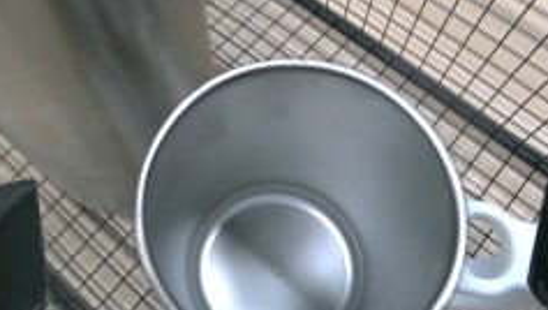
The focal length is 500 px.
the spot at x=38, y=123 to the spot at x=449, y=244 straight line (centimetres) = 12
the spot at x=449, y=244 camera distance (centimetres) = 14
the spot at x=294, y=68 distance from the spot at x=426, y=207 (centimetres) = 6
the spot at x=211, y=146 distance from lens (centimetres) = 17
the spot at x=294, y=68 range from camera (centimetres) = 15
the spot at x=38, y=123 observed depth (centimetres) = 14
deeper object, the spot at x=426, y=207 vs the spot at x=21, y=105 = spot at x=426, y=207
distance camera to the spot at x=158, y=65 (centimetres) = 14
